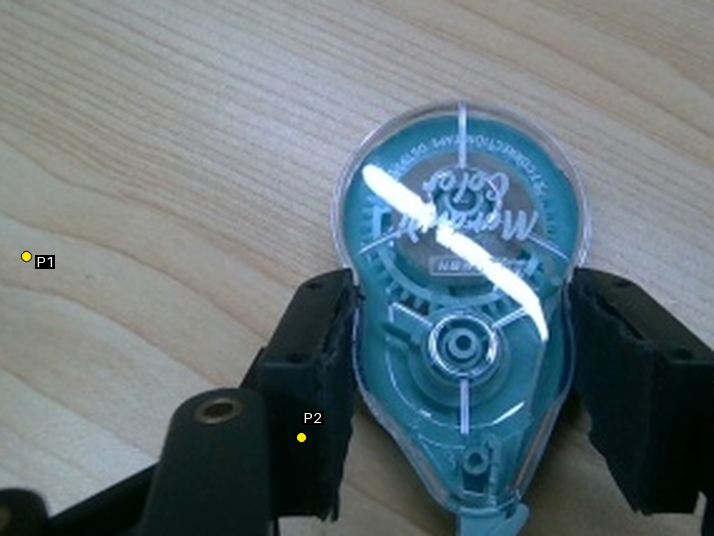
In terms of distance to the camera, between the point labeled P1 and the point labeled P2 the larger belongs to the point labeled P1.
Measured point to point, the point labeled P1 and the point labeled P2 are 9.5 cm apart.
